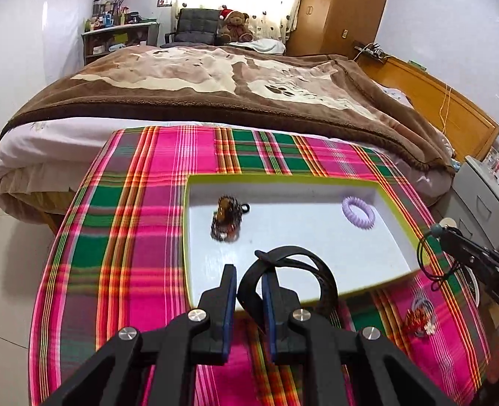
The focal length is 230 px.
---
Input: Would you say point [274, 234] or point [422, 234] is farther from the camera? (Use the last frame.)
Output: point [422, 234]
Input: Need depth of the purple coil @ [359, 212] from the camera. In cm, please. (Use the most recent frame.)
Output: 29.8
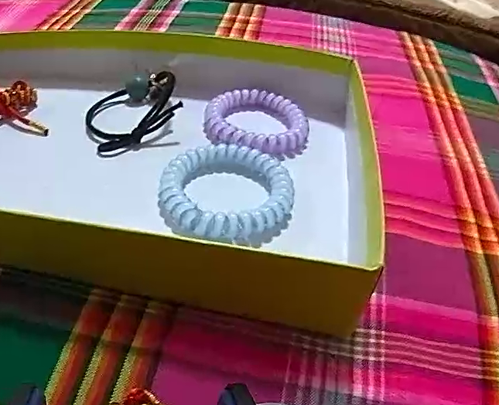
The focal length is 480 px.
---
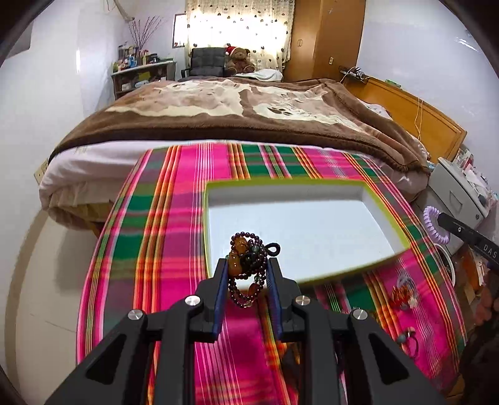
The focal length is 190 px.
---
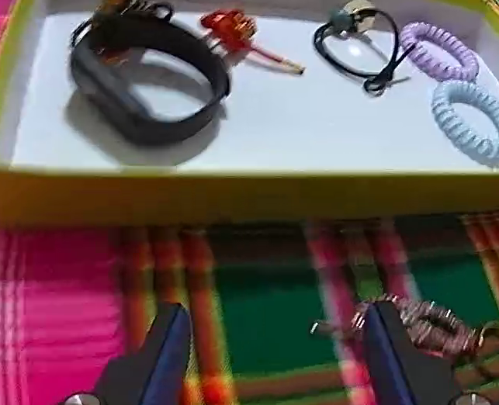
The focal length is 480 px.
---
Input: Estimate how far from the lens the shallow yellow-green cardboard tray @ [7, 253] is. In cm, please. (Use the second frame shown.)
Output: 14.9
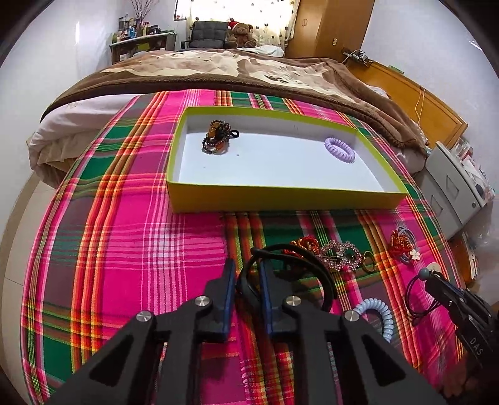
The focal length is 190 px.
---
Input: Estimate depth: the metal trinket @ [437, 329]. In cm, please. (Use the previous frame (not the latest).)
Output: 15.9
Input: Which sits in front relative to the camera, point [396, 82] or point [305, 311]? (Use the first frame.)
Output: point [305, 311]
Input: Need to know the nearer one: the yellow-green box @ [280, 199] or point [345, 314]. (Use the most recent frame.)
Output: point [345, 314]
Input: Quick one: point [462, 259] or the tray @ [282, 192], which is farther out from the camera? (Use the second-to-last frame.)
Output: point [462, 259]
